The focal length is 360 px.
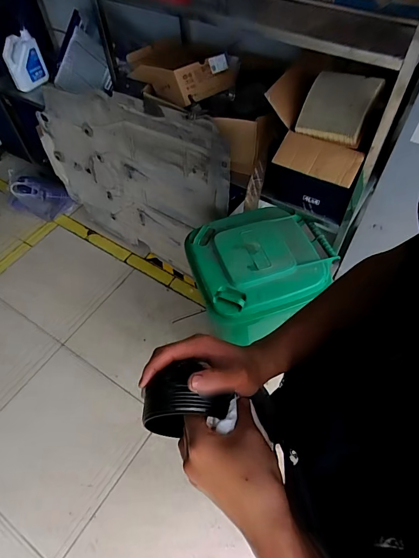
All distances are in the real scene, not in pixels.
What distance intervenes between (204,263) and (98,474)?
0.936 metres

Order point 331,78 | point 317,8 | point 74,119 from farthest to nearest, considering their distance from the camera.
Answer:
point 74,119, point 331,78, point 317,8

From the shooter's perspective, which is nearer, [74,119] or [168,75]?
[168,75]

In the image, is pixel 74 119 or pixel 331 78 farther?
pixel 74 119

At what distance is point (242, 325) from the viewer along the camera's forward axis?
109.2 centimetres

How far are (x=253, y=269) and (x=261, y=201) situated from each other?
31.2 centimetres

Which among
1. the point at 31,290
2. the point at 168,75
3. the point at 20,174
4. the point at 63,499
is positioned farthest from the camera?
the point at 20,174

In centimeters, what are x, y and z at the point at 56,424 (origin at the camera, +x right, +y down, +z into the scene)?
(-62.5, 59.4, 146.4)

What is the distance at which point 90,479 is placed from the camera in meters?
1.380

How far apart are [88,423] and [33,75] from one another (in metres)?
1.635

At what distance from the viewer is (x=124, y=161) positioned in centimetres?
151.6

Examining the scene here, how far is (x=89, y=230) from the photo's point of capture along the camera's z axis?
2117 millimetres

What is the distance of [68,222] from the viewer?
216.2cm

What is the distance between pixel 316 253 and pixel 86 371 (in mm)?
1124

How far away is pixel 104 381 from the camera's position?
5.211 ft

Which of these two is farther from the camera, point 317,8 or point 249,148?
point 249,148

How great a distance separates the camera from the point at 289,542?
0.985 ft

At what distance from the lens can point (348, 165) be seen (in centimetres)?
96.4

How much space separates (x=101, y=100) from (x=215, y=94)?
43.5cm

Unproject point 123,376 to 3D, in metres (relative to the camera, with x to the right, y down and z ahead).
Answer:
(-0.386, 0.439, 1.606)

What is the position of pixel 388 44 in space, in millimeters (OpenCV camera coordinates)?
(390, -511, 781)

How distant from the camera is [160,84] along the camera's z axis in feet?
3.975

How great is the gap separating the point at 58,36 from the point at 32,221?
1.031 metres
